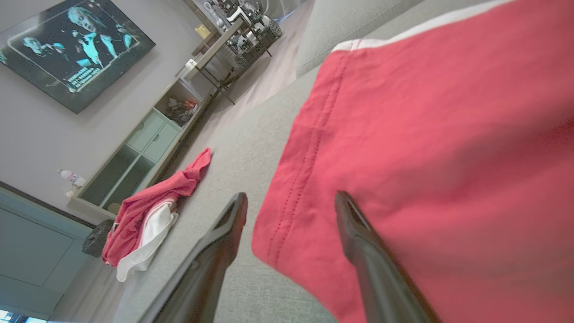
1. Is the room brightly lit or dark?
Brightly lit
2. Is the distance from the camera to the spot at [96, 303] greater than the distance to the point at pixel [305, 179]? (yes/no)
yes
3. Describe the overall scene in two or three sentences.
A gripper's two dark fingers reach over a grey upholstered surface, close to a piece of red fabric with a white edge. Another red and white bundle of cloth lies farther away on the same surface. In the background there is a wall-mounted screen, a low cabinet and a wooden-looking floor, all tilted in the view.
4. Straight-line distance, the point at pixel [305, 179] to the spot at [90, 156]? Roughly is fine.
approximately 2.4 metres
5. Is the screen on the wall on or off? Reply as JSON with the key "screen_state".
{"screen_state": "on"}
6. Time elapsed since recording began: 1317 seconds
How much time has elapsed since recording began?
1317 seconds
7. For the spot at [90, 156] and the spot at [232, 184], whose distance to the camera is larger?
the spot at [90, 156]
